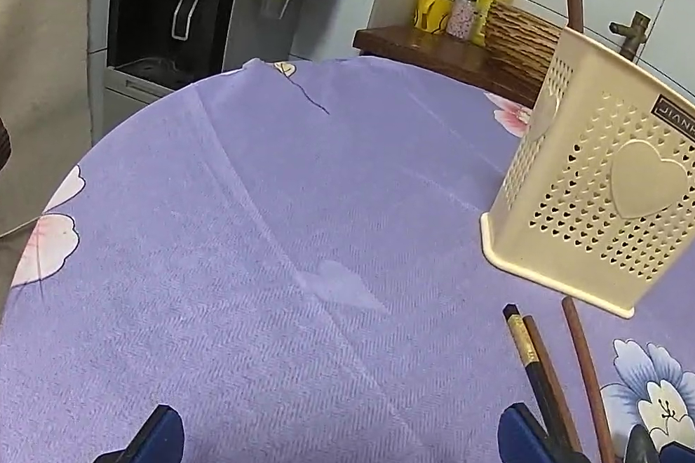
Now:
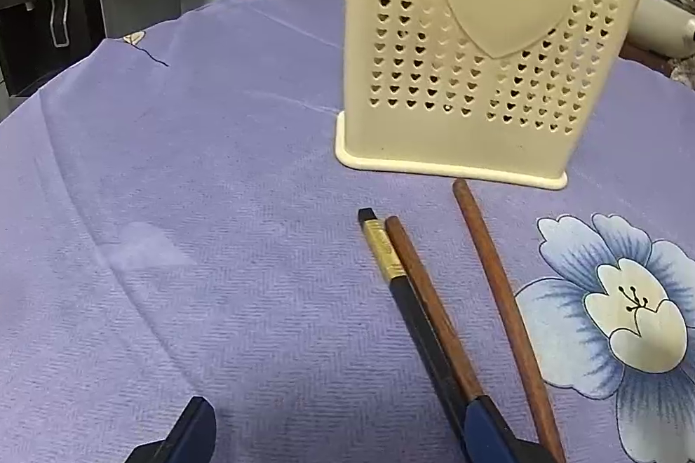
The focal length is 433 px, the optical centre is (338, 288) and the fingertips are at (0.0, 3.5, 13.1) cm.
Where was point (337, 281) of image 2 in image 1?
[492, 356]
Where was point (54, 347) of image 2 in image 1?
[265, 350]
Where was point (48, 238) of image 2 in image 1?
[241, 245]
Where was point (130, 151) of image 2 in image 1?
[309, 190]
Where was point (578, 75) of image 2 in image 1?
[669, 241]
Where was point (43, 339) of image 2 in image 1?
[251, 340]
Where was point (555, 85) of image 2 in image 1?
[652, 245]
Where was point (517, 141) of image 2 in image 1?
[613, 278]
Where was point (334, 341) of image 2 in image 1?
[492, 399]
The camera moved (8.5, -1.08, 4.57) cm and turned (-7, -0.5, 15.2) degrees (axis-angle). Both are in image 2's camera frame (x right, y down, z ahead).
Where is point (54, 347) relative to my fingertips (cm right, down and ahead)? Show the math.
Same point in image 1: (265, 350)
Lens distortion: too large to triangulate
Depth ~ 14.0 cm
Right of the camera ~ -11.0 cm
Down from the camera ~ 2.3 cm
From the fingertips = (right, down, depth) - fingertips = (-11.0, 2.3, 14.0) - (0.0, 3.5, 13.1) = (-11.0, -1.2, 0.9) cm
Would closing now pinch that exact spot? no
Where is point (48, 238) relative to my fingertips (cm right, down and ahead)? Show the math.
Same point in image 1: (241, 245)
Lens distortion: too large to triangulate
Depth ~ 17.7 cm
Right of the camera ~ -14.3 cm
Down from the camera ~ -2.5 cm
From the fingertips = (right, down, depth) - fingertips = (-14.3, -2.5, 17.7) - (0.0, 3.5, 13.1) = (-14.3, -6.0, 4.6) cm
Would closing now pinch that exact spot? no
